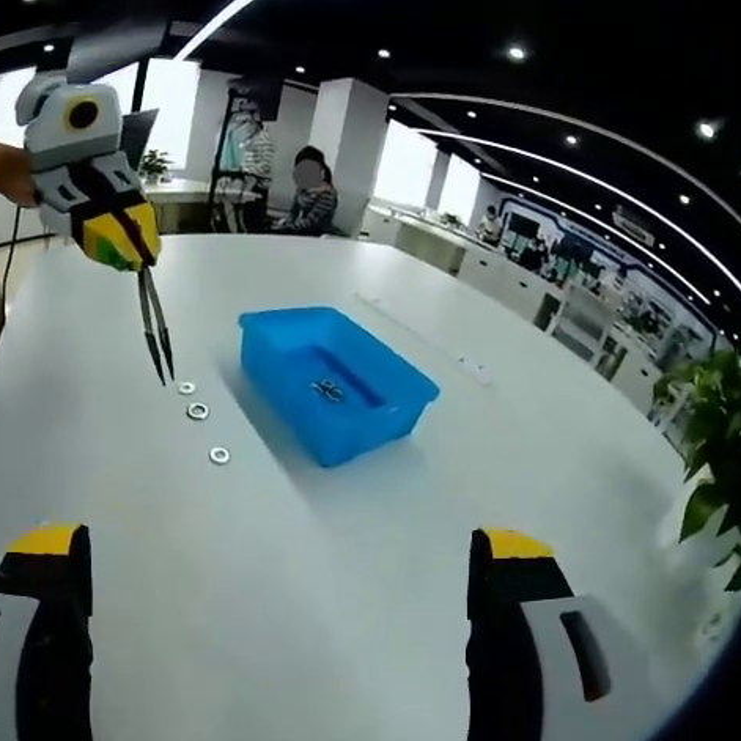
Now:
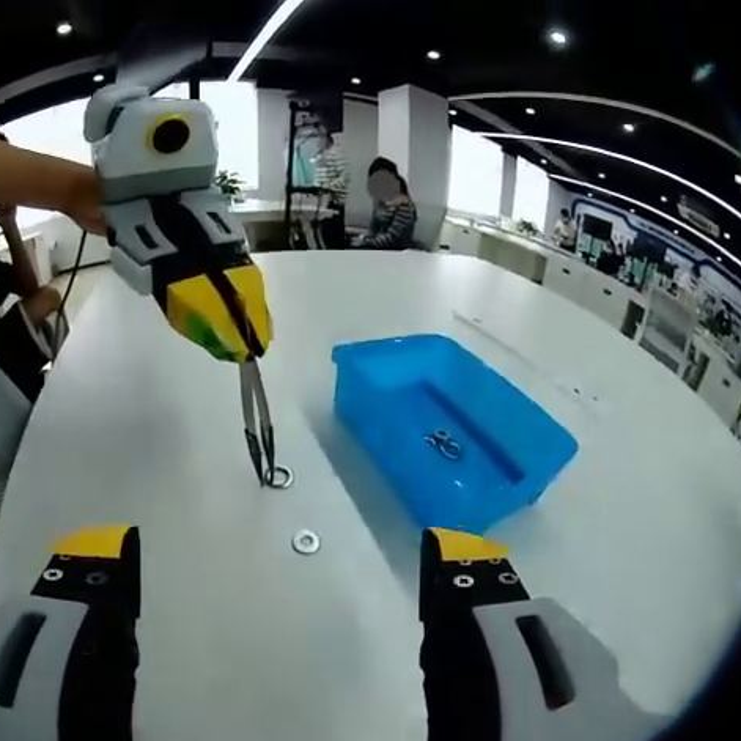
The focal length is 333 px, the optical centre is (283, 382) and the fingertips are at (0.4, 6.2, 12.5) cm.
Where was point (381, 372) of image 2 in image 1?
[280, 336]
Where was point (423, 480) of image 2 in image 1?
[312, 416]
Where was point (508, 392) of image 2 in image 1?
[381, 350]
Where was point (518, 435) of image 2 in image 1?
[388, 382]
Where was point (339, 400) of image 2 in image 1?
[244, 358]
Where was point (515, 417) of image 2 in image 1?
[386, 369]
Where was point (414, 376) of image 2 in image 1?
[307, 341]
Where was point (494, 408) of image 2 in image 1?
[370, 363]
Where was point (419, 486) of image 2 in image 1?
[305, 416]
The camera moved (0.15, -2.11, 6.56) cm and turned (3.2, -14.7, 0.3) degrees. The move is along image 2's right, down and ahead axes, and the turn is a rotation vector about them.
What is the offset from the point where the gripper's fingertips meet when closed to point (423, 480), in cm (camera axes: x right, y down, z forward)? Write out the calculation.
In image 1: (312, 416)
Lens distortion: too large to triangulate
Estimated depth ≈ 16.9 cm
Right of the camera ≈ 7.9 cm
Down from the camera ≈ 5.5 cm
From the fingertips = (right, down, depth) - fingertips = (7.9, 5.5, 16.9) - (0.4, 6.2, 12.5) = (7.5, -0.7, 4.4) cm
Between the fingers? no
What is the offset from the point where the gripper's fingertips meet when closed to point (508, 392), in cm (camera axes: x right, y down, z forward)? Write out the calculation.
In image 1: (381, 350)
Lens distortion: too large to triangulate
Estimated depth ≈ 21.4 cm
Right of the camera ≈ 17.4 cm
Down from the camera ≈ 0.8 cm
From the fingertips = (right, down, depth) - fingertips = (17.4, 0.8, 21.4) - (0.4, 6.2, 12.5) = (17.0, -5.4, 8.9) cm
Between the fingers? no
